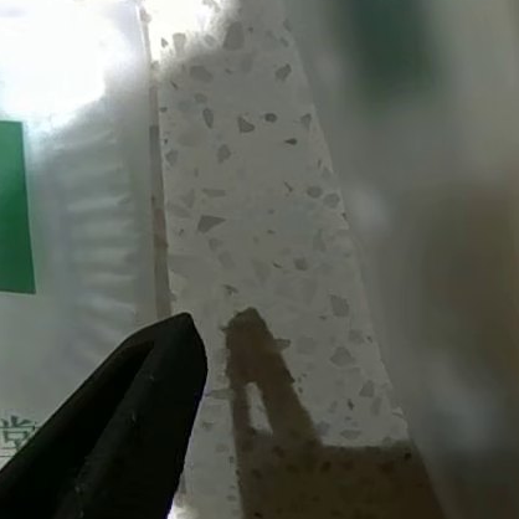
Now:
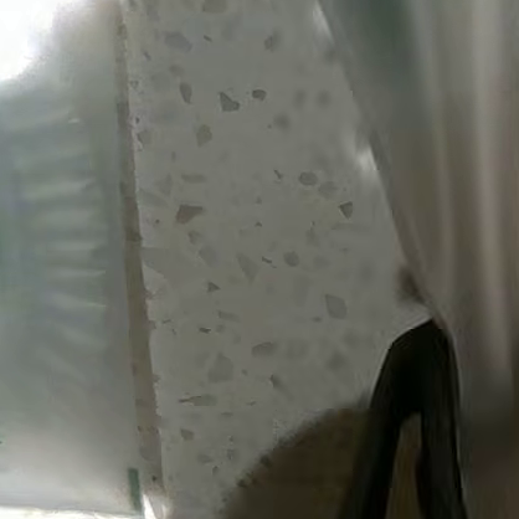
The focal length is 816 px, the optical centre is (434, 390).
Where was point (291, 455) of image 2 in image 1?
[300, 443]
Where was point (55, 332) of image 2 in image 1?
[91, 330]
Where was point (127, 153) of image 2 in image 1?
[157, 170]
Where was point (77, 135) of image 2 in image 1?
[115, 155]
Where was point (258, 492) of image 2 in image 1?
[270, 480]
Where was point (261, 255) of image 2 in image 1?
[273, 259]
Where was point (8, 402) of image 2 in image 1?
[48, 393]
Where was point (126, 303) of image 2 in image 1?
[154, 304]
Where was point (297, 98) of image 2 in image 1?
[305, 121]
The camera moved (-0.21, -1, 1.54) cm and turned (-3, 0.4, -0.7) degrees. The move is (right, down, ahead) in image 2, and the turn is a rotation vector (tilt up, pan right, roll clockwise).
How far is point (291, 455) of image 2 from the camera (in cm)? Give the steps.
Same point in image 1: (300, 443)
Lens distortion: small
With the camera's turn undone = (300, 443) rotated by (3, -0.4, 0.7) degrees = (294, 399)
Parallax in y = 399 - 455 = -56 px
Pixels from centre = 399 - 390 = 9 px
Depth = (focal length × move down - pixels from centre × move ahead) / parallax = (816 × (-1) - 9 × 1.54) / (-56) = (-816 - 13.86) / (-56) = -829.86 / (-56) = 14.8 cm
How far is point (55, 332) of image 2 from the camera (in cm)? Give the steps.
Same point in image 1: (91, 330)
Lens distortion: small
With the camera's turn undone = (91, 330) rotated by (3, -0.4, 0.7) degrees = (83, 282)
Parallax in y = 282 - 332 = -50 px
Pixels from centre = 282 - 390 = -108 px
Depth = (focal length × move down - pixels from centre × move ahead) / parallax = (816 × (-1) - (-108) × 1.54) / (-50) = (-816 - (-166.32)) / (-50) = -649.68 / (-50) = 13.0 cm
